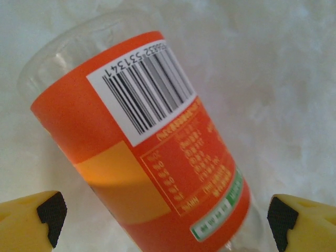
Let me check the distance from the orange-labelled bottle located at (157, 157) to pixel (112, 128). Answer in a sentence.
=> The distance separating the orange-labelled bottle located at (157, 157) and pixel (112, 128) is roughly 0.016 meters.
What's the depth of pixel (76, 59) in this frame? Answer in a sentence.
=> The distance between the lens and pixel (76, 59) is 0.113 meters.
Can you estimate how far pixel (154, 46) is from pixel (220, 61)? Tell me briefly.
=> Straight-line distance, pixel (220, 61) to pixel (154, 46): 0.081 meters.
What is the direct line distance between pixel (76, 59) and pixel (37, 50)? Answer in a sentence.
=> Measured point to point, pixel (76, 59) and pixel (37, 50) are 0.020 meters apart.
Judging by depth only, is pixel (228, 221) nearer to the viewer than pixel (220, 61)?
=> Yes.
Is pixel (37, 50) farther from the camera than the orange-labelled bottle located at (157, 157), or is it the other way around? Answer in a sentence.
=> Between pixel (37, 50) and the orange-labelled bottle located at (157, 157), the more distant from the lens is pixel (37, 50).
